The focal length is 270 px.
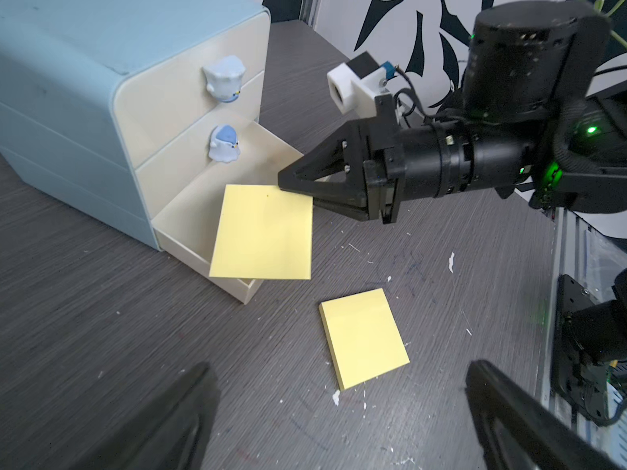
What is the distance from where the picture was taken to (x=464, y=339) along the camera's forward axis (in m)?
0.31

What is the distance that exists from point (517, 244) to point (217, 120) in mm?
496

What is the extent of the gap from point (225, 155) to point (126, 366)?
0.581 ft

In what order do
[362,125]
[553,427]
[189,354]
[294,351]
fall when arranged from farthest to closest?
[294,351]
[189,354]
[362,125]
[553,427]

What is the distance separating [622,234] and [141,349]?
0.84m

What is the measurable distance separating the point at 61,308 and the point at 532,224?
26.57 inches

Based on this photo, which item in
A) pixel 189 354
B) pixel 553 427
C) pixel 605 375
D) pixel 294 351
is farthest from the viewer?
pixel 605 375

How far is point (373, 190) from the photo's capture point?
0.19 metres

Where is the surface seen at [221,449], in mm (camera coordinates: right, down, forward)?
(-67, 149, 210)

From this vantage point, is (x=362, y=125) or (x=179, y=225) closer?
(x=362, y=125)

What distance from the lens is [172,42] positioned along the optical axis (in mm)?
167

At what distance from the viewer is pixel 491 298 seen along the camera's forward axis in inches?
14.14

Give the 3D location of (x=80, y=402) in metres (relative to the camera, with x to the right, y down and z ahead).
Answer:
(-0.160, 0.108, 0.204)

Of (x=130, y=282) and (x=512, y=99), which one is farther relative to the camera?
(x=130, y=282)

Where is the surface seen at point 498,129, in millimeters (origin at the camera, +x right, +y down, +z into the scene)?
(140, -75, 187)

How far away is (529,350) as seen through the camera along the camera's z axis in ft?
1.09

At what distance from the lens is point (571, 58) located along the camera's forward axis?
14.3 cm

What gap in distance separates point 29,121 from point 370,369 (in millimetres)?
314

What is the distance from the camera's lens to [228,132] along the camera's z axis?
245 millimetres

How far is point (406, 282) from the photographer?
33.4 centimetres

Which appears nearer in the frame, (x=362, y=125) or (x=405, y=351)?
(x=362, y=125)

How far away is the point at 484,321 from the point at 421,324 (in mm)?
99

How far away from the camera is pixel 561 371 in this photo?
0.31 metres
